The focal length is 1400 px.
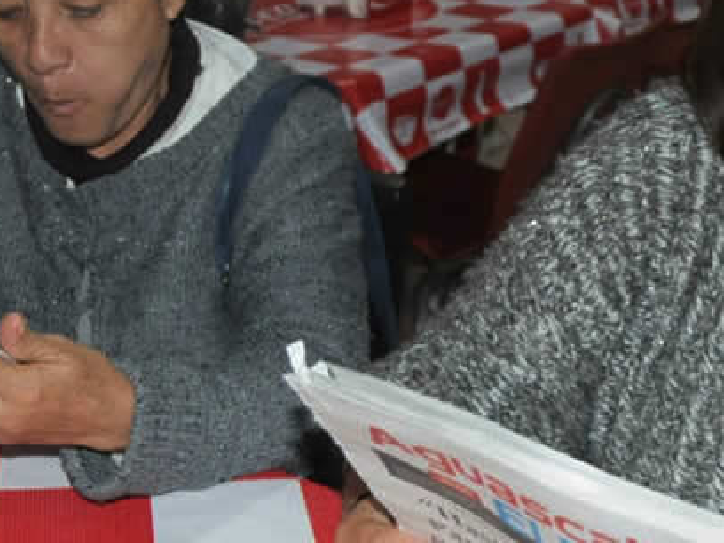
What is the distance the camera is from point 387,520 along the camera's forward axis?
124 centimetres

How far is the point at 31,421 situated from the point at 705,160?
74 cm

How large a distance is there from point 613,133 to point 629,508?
0.68 meters

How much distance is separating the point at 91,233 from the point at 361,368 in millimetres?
423

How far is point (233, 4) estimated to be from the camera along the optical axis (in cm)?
199

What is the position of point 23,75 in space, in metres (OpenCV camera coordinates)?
(-0.42, -0.25, 1.74)

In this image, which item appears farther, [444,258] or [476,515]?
[444,258]

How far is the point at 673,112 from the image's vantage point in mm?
1519

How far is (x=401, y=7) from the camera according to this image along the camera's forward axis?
361 centimetres

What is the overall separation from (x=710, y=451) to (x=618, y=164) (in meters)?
0.32

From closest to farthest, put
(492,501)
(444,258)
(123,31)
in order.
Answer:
(492,501) → (123,31) → (444,258)

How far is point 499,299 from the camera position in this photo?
148 cm

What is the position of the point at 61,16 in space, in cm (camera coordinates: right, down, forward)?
(-37, -31, 170)

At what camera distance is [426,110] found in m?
3.14

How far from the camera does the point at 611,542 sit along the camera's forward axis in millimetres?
956

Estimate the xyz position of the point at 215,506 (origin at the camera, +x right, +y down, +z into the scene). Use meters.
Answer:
(-0.15, 0.24, 1.42)

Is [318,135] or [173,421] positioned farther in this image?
[318,135]

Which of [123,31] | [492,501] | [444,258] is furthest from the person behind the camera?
[444,258]

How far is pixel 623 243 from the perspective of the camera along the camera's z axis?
1454 mm

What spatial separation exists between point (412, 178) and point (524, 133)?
0.74 metres

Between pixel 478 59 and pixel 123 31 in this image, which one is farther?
pixel 478 59

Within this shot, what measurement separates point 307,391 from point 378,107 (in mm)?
2018

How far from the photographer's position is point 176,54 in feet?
6.03
